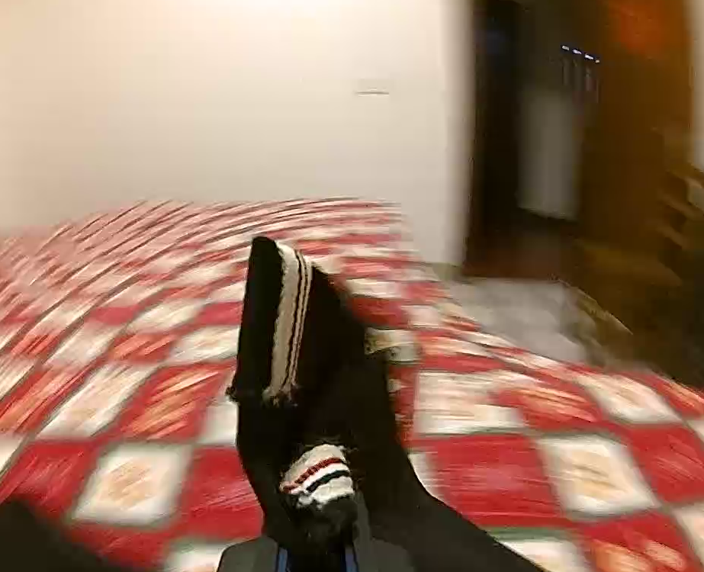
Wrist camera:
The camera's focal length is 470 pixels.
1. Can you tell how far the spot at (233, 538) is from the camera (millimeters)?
273 millimeters
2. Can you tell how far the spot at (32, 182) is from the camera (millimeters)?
1980 millimeters
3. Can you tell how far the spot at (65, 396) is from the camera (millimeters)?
443 millimeters
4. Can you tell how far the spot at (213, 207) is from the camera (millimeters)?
1451 millimeters
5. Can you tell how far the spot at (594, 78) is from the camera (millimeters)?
2242 millimeters
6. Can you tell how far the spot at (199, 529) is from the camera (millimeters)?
279 millimeters
